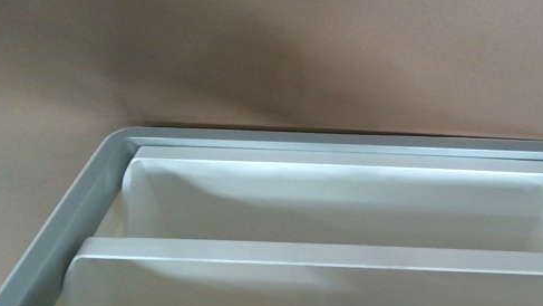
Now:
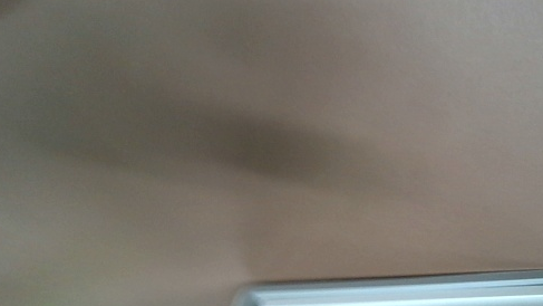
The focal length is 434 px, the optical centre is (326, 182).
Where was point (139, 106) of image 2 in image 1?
out of view
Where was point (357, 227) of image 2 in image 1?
[281, 49]
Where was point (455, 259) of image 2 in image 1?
[419, 114]
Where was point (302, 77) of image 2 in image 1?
out of view
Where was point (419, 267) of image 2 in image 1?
[367, 121]
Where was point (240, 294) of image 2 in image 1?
[111, 138]
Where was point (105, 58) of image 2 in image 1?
out of view
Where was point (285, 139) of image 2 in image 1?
out of view
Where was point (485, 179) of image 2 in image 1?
out of view
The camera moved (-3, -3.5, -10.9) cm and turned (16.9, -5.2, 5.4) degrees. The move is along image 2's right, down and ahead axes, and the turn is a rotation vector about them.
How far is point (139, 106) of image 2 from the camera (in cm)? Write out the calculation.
Match in image 1: out of view, so can't triangulate
Depth ≈ 31.3 cm
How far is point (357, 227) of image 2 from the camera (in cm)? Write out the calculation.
Match in image 1: (281, 49)
Lens distortion: small
Corrected for the turn = (281, 49) rotated by (-16.9, 5.2, -5.4) degrees = (316, 184)
Disparity in y = 184 - 227 = -43 px
Pixels from centre = 184 - 182 = 2 px
Depth = (focal length * move down - pixels from centre * move ahead) / disparity = (434 * (-3.5) - 2 * (-10.9)) / (-43) = (-1519 - (-21.8)) / (-43) = -1497.2 / (-43) = 34.8 cm
